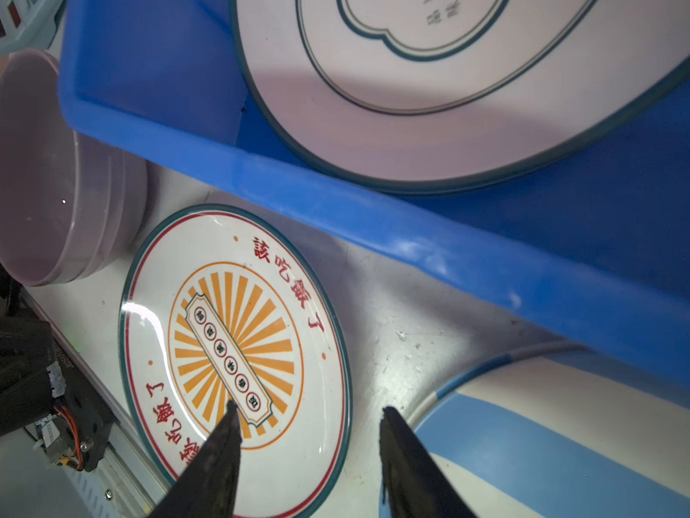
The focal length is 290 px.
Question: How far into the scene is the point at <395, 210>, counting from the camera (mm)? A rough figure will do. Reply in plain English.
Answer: The depth is 62 mm.

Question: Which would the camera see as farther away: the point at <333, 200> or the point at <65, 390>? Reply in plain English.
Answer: It would be the point at <65, 390>.

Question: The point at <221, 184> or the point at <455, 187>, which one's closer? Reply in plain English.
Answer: The point at <221, 184>, by the look of it.

